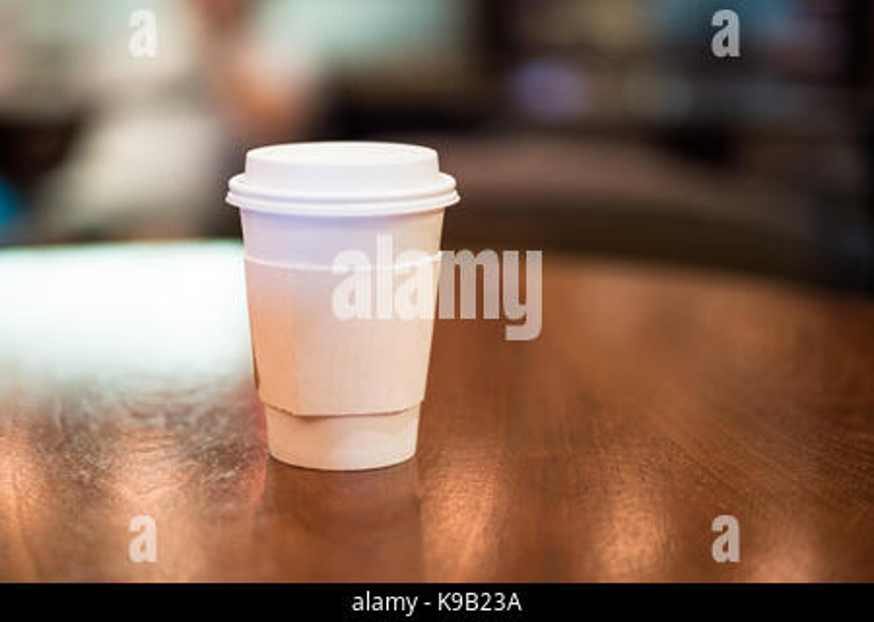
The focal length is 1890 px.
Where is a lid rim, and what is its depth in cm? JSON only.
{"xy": [342, 207], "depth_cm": 72.7}
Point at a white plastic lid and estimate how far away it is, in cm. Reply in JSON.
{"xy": [342, 179], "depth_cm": 72.9}
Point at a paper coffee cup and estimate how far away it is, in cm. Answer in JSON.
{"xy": [321, 302], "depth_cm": 74.1}
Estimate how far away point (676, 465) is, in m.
0.784
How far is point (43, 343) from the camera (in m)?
0.985
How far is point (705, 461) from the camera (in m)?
0.790
